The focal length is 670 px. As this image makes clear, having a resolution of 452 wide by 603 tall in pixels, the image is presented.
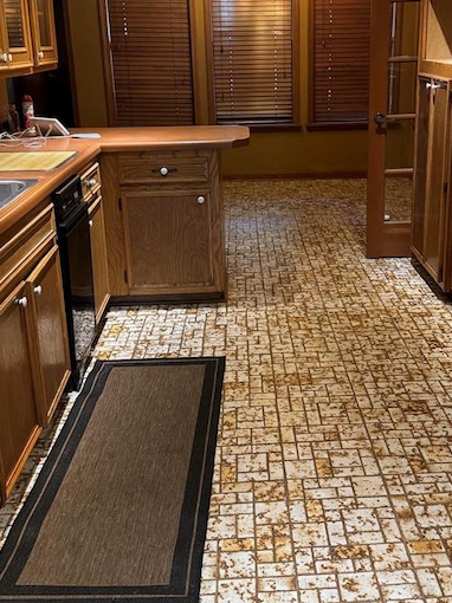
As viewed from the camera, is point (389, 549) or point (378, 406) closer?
point (389, 549)

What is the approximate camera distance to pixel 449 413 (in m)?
2.71

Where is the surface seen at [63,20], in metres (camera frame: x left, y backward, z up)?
(1.54, -6.23, 2.65)

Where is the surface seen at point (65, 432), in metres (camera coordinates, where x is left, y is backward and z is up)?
(0.62, -2.73, -0.50)

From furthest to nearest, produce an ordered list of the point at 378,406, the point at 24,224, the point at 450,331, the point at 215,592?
the point at 450,331 > the point at 378,406 > the point at 24,224 > the point at 215,592

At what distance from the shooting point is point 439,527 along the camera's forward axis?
6.93ft

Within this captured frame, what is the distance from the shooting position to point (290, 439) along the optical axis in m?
2.61

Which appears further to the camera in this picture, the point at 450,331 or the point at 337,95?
the point at 337,95

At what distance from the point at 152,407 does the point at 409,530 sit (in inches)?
46.7

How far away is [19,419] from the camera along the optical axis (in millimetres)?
2299

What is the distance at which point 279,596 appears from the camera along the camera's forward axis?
192 cm

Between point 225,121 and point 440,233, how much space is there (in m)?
3.49

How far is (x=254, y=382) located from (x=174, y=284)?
1.00 m

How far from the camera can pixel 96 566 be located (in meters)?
2.07

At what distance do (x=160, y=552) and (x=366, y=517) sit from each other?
2.12 ft

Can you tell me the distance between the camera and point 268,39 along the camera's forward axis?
6.33 m

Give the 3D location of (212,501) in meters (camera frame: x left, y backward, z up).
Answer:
(0.04, -2.30, -0.65)

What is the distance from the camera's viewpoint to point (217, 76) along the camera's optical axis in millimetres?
6462

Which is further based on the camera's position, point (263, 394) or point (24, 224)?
point (263, 394)

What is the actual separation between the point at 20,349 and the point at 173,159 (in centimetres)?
158

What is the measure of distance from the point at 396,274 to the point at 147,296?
1.57m

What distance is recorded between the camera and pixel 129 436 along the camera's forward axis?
106 inches

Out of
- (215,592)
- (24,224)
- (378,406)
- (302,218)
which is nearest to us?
(215,592)
